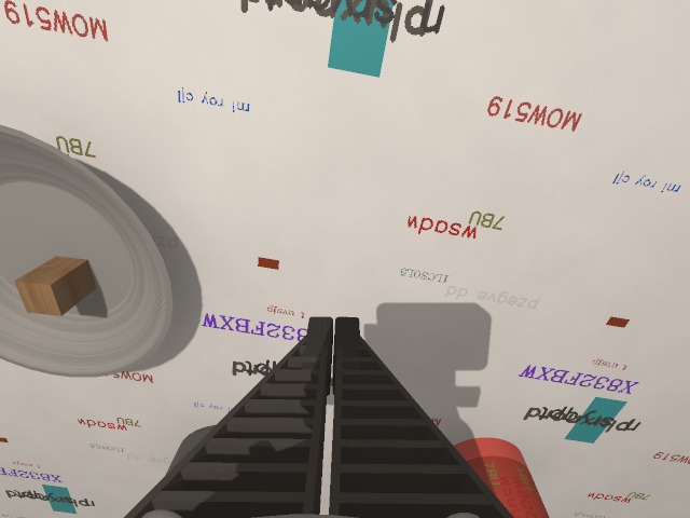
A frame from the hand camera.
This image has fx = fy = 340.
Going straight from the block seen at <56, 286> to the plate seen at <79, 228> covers 3.4 centimeters.
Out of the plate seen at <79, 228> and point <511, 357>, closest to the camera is the plate seen at <79, 228>.
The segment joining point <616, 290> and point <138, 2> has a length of 28.5 centimeters.
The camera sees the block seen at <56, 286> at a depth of 18.2 centimeters.
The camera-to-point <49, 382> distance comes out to 26.0 centimeters.
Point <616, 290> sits 20.3 centimeters from the camera.
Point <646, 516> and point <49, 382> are 51.9 centimeters apart.
